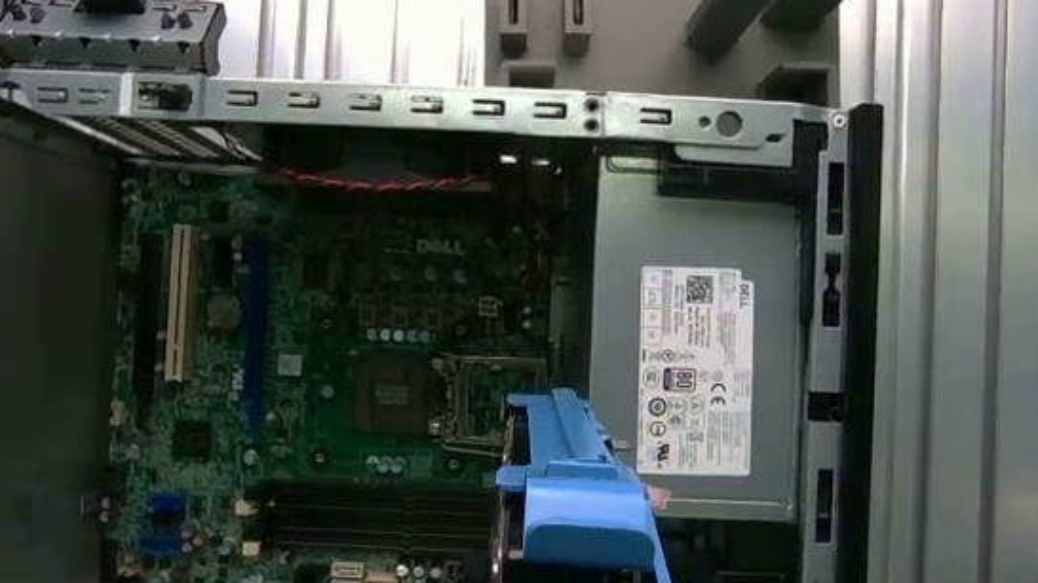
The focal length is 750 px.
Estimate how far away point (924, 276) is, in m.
0.45
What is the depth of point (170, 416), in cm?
41.8
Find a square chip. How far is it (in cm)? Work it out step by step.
Location: (390, 378)
Edge pixels: (390, 431), (394, 352)
Span in the image = √((394 - 390)² + (431 - 352)²) = 79 px
Physical span ≈ 4.4 cm
Distance from the camera = focal length · physical span / span in the image = 750 · 4.4 / 79 = 41.8 cm
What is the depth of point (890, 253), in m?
0.45
